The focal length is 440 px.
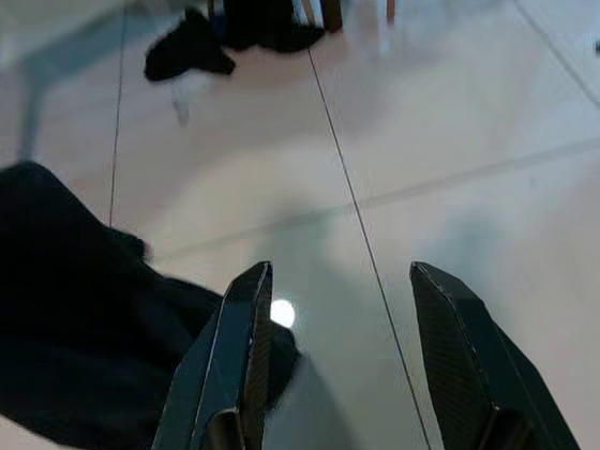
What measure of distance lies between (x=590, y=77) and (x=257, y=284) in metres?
1.108

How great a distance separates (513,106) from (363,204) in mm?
400

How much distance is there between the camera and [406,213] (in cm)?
87.4

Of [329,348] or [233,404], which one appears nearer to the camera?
[233,404]

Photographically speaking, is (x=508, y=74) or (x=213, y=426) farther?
(x=508, y=74)

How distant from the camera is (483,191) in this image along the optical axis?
0.862 m

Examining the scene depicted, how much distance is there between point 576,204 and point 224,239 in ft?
2.297

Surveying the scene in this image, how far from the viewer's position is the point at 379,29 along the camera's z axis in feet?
3.779

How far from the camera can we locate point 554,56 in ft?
3.223

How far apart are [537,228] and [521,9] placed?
0.623 meters

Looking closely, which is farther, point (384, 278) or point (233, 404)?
point (384, 278)

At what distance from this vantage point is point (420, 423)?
70.9 cm

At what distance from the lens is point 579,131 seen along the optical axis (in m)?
0.882

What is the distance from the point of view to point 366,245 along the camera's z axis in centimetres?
86.0

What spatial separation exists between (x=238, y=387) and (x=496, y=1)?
1311 millimetres

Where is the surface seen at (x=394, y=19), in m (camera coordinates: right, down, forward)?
(0.254, -0.553, 1.159)

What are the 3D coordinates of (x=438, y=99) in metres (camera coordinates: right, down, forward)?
(0.318, -0.289, 0.992)

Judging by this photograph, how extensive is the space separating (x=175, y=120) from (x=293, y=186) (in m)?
0.412

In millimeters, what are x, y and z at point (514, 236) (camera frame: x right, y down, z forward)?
(402, 21, 811)

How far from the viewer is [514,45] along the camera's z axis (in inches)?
40.20

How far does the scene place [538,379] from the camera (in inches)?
2.82
